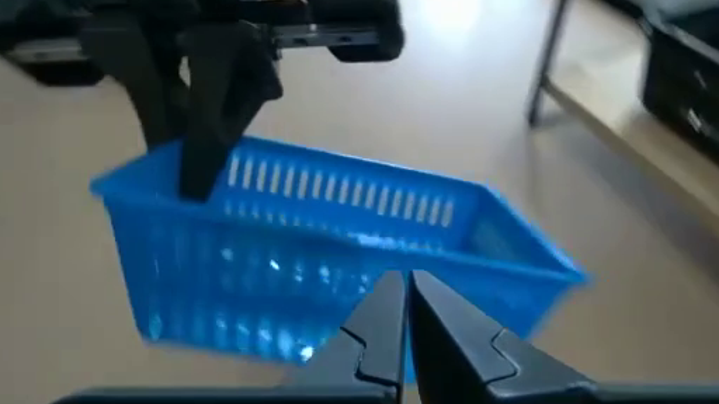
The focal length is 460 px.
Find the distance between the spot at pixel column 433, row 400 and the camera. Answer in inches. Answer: 3.2in
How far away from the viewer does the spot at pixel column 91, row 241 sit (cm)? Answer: 32.4cm
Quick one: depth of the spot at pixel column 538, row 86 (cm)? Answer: 39.1cm
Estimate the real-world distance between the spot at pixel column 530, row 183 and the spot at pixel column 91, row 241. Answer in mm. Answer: 321mm
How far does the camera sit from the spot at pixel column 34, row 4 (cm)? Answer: 18.0cm
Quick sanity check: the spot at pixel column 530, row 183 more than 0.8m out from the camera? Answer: no
